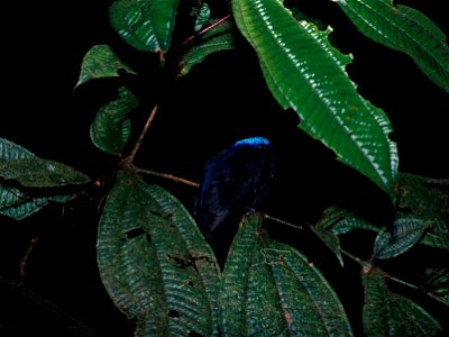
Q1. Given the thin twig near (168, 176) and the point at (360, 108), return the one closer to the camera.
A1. The point at (360, 108).

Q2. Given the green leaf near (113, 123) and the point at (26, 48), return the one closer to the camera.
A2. The green leaf near (113, 123).

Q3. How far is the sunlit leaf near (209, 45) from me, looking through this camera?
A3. That's 43 cm.

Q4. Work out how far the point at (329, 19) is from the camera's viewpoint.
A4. That's 44 cm.

